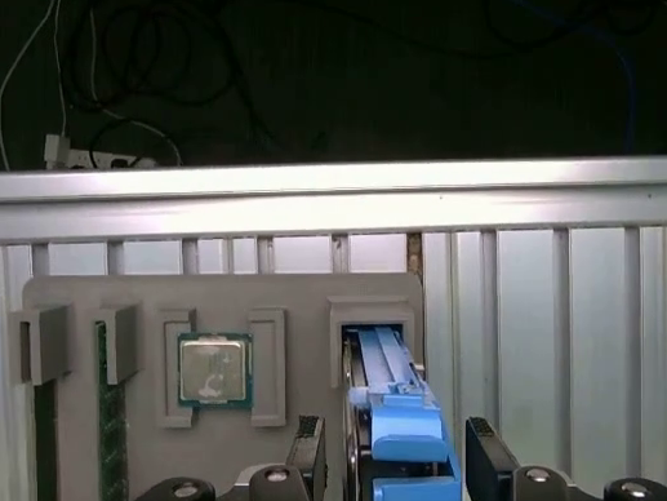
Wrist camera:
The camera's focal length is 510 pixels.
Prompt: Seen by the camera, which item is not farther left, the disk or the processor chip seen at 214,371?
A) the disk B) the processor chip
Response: A) the disk

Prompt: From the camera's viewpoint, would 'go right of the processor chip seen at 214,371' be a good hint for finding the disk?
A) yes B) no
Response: A) yes

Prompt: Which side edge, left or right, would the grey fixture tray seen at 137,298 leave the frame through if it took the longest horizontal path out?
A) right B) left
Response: A) right

